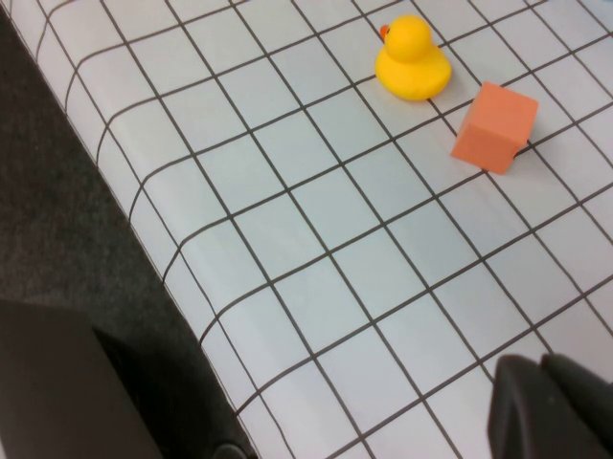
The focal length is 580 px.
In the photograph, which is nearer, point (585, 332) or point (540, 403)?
point (540, 403)

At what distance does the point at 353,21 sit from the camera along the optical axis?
1.379ft

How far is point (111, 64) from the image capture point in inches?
15.35

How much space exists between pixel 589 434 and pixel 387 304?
25.9 centimetres

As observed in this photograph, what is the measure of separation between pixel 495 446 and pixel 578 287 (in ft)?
0.913

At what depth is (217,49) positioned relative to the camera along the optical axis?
401mm

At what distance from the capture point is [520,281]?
1.160ft

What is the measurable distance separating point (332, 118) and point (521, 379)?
0.307m

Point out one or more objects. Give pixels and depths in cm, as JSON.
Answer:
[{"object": "orange cube", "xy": [494, 125], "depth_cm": 35.1}, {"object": "yellow duck", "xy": [413, 63], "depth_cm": 37.9}]

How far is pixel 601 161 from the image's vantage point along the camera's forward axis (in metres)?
0.392

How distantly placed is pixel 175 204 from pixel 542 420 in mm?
298

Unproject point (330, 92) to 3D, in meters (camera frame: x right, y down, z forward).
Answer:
(0.022, -0.098, 0.396)

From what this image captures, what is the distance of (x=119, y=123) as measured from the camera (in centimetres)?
37.8

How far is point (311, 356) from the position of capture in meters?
0.327

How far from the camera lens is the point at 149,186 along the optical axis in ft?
1.200

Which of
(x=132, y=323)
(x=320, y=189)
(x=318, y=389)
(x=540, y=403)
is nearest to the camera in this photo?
(x=540, y=403)

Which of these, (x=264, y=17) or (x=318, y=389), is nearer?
(x=318, y=389)

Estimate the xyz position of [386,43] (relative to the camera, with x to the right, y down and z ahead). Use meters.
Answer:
(0.057, -0.126, 0.381)
